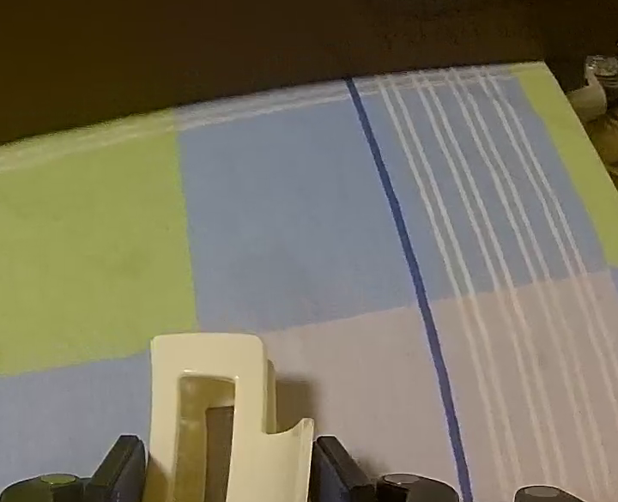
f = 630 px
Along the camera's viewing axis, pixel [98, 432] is 19 centimetres out.
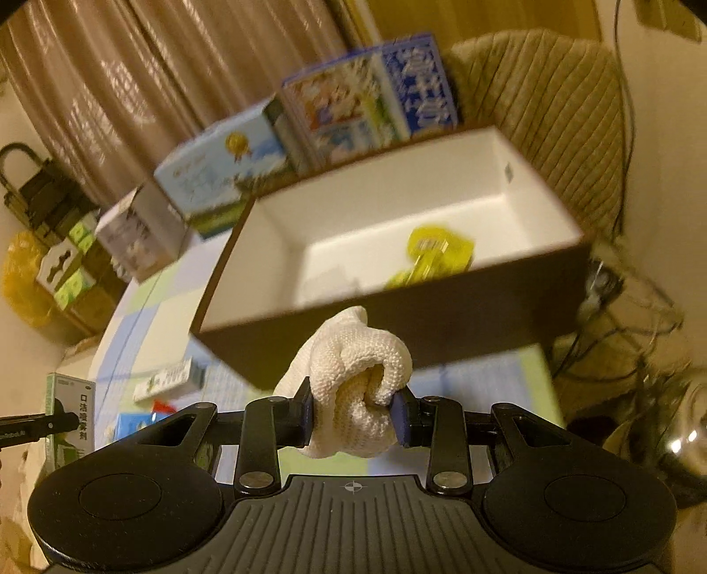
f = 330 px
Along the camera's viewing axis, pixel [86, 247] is 123 centimetres out.
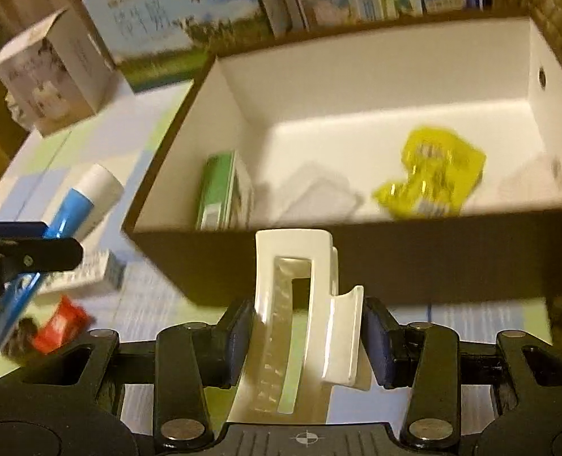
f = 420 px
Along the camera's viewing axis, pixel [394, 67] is 41 centimetres out.
